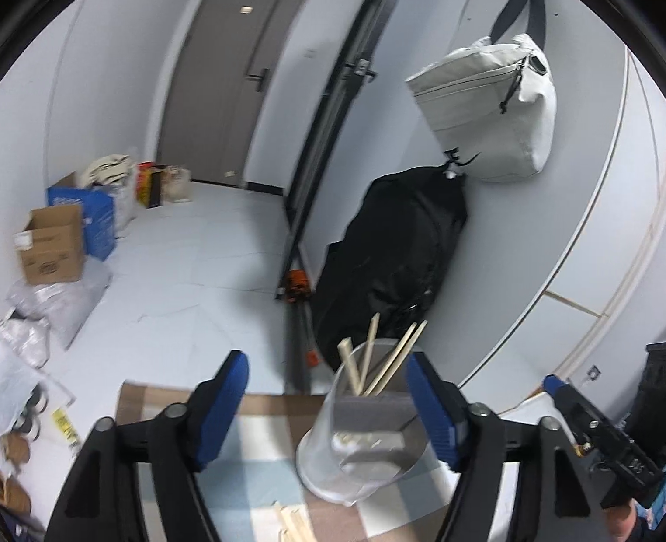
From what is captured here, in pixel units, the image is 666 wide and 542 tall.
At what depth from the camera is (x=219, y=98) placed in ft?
5.658

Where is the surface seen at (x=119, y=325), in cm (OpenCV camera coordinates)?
(-74.8, 17.8, 71.3)

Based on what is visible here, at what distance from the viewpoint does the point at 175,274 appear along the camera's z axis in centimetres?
104.0

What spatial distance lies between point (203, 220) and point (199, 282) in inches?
24.92

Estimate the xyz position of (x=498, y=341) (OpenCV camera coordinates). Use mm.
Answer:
(269, 108, 365)

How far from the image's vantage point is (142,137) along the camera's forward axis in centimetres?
153.6

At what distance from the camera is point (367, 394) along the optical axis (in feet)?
0.751

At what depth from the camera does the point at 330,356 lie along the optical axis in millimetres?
570

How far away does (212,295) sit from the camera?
1030 millimetres

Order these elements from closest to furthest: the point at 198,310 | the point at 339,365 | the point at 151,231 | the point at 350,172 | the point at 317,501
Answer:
the point at 317,501
the point at 339,365
the point at 198,310
the point at 350,172
the point at 151,231

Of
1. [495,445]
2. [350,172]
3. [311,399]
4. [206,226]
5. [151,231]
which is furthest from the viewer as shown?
[206,226]

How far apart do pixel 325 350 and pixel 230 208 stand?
155.2cm

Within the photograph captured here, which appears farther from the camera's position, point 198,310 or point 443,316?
point 198,310

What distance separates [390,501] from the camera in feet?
0.794

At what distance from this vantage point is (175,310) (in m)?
0.888

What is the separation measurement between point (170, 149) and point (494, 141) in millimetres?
2393

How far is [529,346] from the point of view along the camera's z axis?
44.0 centimetres

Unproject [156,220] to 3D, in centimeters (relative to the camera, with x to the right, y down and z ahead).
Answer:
(-103.7, -31.8, 132.5)

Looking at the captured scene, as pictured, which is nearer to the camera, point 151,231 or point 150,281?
point 150,281

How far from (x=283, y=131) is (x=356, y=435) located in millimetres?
2281

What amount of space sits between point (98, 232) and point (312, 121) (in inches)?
64.09

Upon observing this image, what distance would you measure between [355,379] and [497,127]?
1.215ft

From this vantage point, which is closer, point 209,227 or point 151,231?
point 151,231
